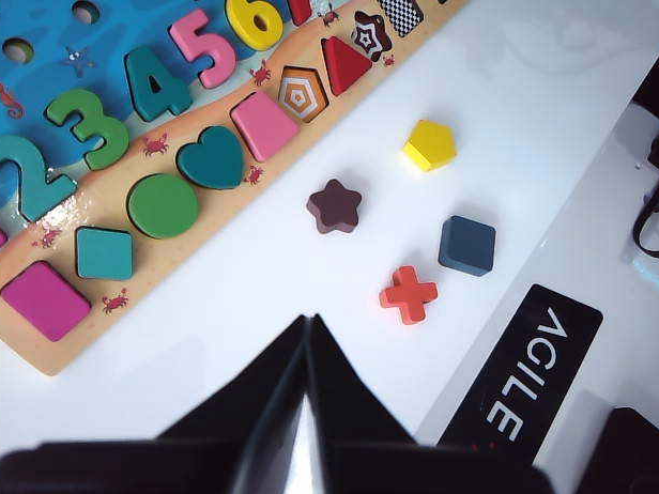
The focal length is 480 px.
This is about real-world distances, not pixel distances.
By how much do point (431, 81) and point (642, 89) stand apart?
0.255 metres

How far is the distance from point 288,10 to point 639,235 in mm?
335

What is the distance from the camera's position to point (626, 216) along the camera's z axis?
0.416 meters

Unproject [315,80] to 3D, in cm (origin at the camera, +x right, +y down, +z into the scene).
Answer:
(-1.0, -11.0, 32.2)

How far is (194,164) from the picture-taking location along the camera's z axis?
276 millimetres

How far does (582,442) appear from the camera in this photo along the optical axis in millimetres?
334

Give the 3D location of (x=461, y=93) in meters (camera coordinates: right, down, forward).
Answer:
(0.100, -0.117, 0.369)

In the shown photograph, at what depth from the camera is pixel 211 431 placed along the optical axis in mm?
68

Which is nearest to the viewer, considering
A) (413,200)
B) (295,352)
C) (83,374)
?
(295,352)

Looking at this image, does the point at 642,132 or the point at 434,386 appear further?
the point at 642,132

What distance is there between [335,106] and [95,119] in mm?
147

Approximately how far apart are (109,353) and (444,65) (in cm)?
30.5

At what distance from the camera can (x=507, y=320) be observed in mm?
351

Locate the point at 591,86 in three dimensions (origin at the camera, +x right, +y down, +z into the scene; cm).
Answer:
(22.1, -13.6, 41.0)

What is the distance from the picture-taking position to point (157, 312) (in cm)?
26.3

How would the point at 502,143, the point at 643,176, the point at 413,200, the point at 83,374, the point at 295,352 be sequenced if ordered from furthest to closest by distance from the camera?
the point at 643,176 → the point at 502,143 → the point at 413,200 → the point at 83,374 → the point at 295,352

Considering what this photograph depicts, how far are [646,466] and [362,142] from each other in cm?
28.8

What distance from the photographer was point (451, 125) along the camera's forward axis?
14.04 inches

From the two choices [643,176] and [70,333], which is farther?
[643,176]

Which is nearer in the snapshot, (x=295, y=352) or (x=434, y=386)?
(x=295, y=352)

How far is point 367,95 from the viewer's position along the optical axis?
345 mm

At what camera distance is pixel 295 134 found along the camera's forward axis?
30.5 centimetres

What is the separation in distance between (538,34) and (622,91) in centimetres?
8.8
